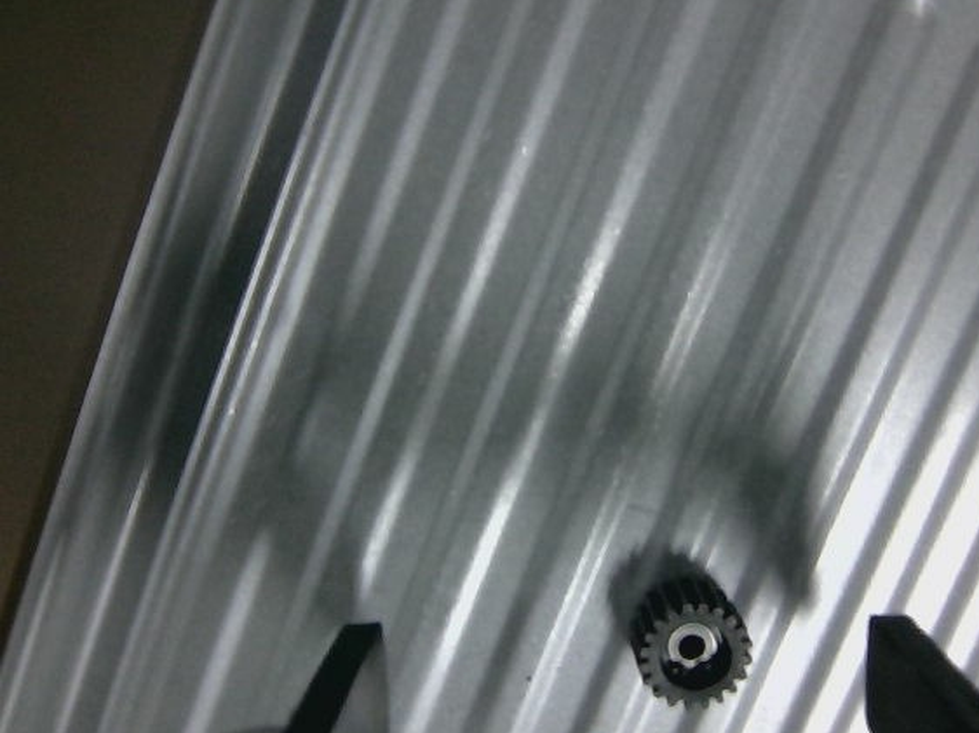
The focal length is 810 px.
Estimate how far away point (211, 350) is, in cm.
15.2
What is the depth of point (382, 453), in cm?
15.6
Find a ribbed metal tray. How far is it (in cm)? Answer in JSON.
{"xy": [570, 256], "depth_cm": 15.2}
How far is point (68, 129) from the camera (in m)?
0.147
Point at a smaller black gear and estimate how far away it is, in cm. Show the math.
Pixel: (690, 639)
Opposite edges: (670, 579), (709, 698)
Apparent size = sqrt((709 - 670)**2 + (698 - 579)**2) = 125 px
Physical size ~ 2.3 cm
Depth = focal length * physical size / apparent size = 810 * 2.3 / 125 = 14.9 cm
